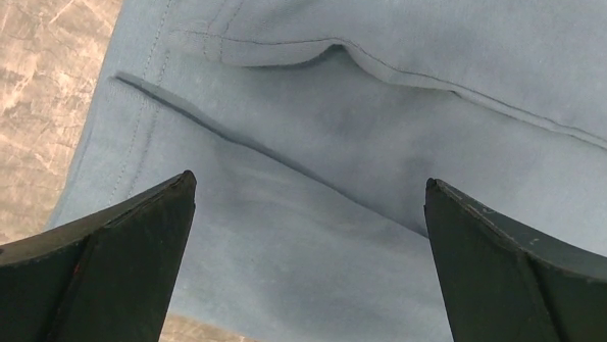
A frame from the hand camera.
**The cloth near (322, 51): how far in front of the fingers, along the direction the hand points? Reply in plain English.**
Estimated 0.056 m.

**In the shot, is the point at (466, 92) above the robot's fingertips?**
Yes.

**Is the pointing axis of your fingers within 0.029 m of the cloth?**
yes

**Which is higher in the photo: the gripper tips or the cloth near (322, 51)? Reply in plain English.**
In the photo, the cloth near (322, 51) appears higher than the gripper tips.

